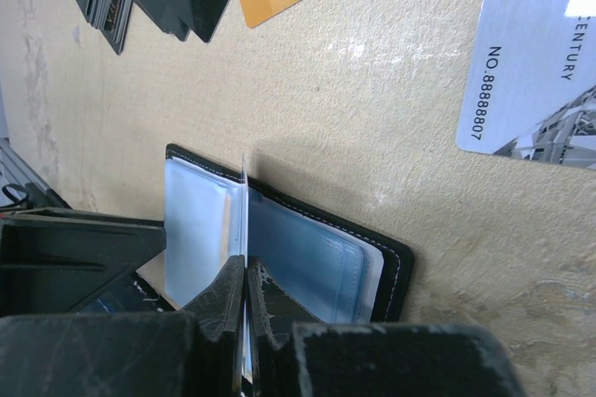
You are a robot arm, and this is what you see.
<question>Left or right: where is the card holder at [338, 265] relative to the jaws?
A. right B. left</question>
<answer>A</answer>
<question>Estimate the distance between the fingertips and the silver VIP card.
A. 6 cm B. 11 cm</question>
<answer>B</answer>
